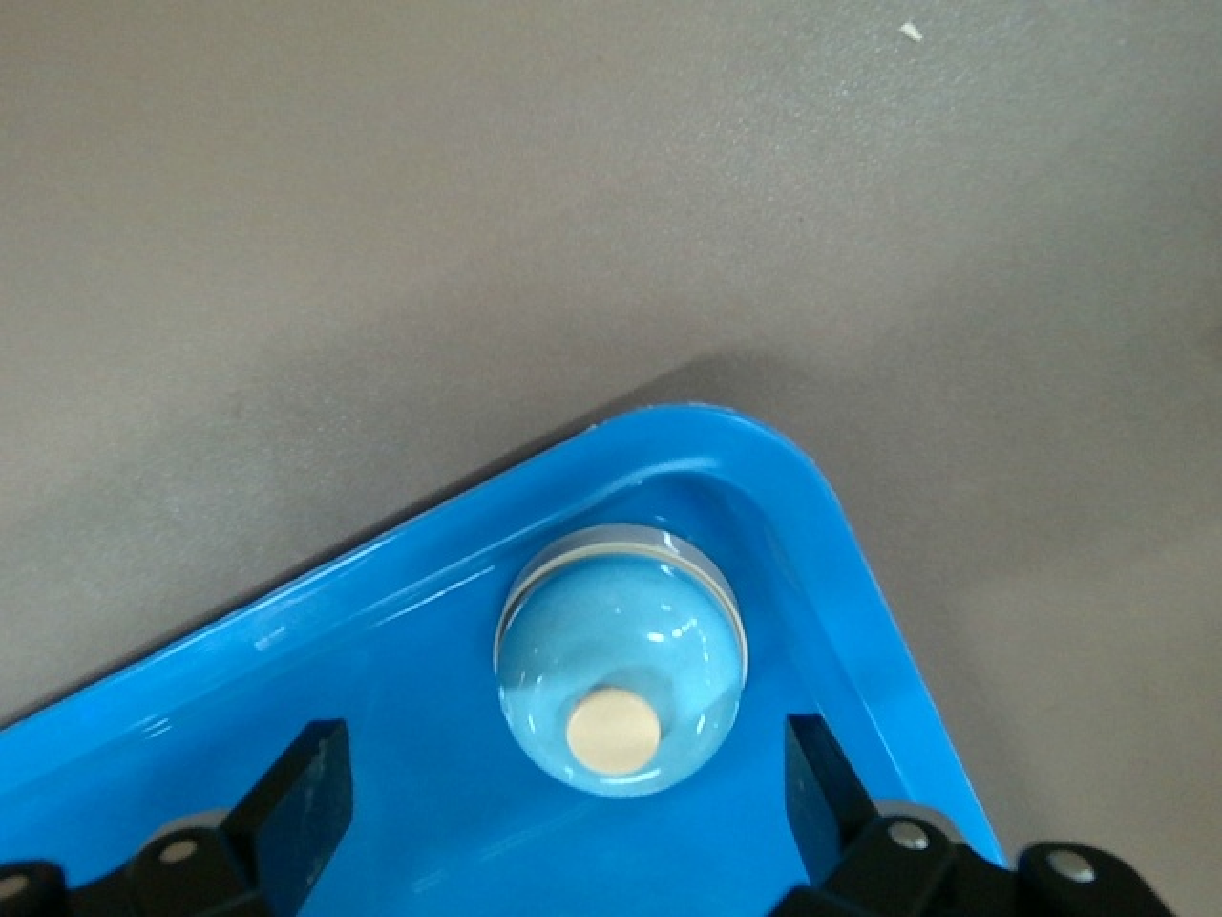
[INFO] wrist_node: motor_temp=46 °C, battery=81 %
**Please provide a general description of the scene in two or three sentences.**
A bright blue tray with rounded corners lies on a plain grey-brown surface. Near one corner of the tray is a glossy light blue domed object with a pale rim and a beige round knob. Two black gripper fingers are visible at the lower edge of the image.

**How wide is the light blue bell seen at <621, 656> where the fingers would close on it?**
Roughly 0.061 meters

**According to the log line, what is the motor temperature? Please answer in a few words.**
46 °C

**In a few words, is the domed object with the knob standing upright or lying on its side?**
Standing upright

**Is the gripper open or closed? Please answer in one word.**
Open

